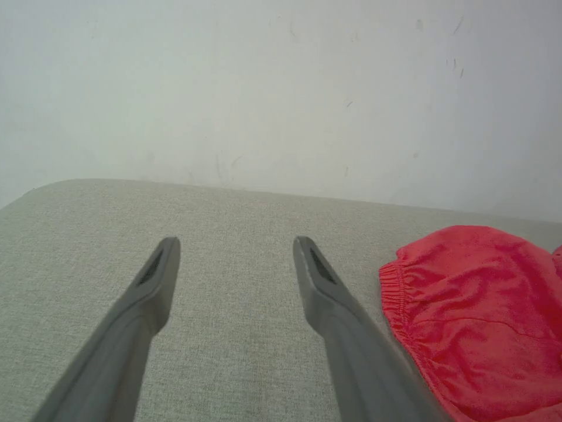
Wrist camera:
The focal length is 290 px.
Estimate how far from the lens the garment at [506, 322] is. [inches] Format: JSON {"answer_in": 9.5}
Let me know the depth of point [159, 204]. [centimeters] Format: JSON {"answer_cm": 38.2}
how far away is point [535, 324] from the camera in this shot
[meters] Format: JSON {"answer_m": 0.245}
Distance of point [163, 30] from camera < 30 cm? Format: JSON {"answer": false}
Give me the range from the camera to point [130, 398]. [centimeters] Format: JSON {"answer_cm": 5.7}
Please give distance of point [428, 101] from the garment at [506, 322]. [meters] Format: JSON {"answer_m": 0.436}
